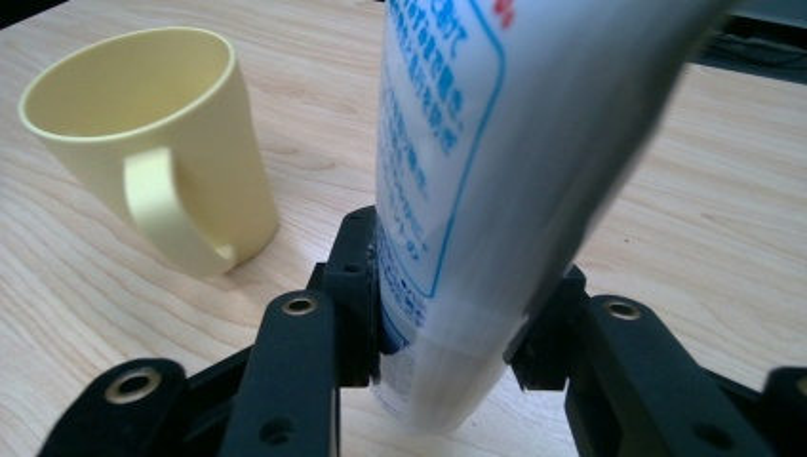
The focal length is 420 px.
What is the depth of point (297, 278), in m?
0.224
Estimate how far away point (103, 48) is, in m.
0.195
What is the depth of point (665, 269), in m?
0.216
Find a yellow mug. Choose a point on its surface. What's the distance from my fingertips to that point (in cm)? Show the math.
Where the fingertips would meet: at (435, 252), depth ~ 11.2 cm
Yellow mug: at (136, 109), depth ~ 21.6 cm
Forward = object depth - fingertip depth = 21.6 - 11.2 = 10.4 cm
Right of the fingertips ~ -14.9 cm
Down from the fingertips ~ -6.9 cm
Total distance = sqrt(forward**2 + right**2 + down**2) = sqrt(10.4**2 + (-14.9)**2 + (-6.9)**2) = 19.4 cm
